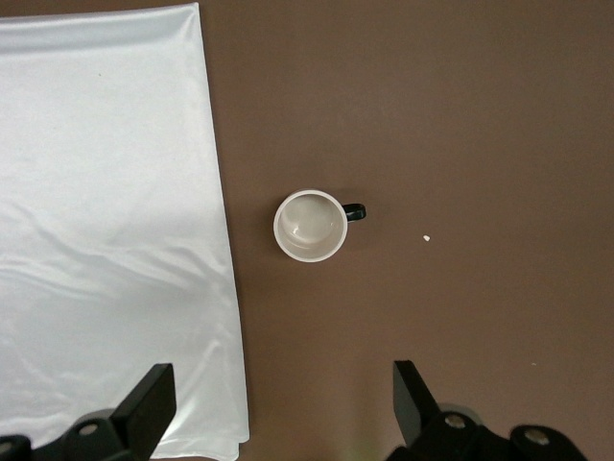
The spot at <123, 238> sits 0.56 meters from the camera.
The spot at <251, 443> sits 0.63 meters from the camera.
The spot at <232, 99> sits 0.53 meters from the camera.
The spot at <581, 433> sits 0.65 meters from the camera.
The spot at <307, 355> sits 0.61 meters from the camera.
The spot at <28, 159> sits 0.53 meters from the camera.
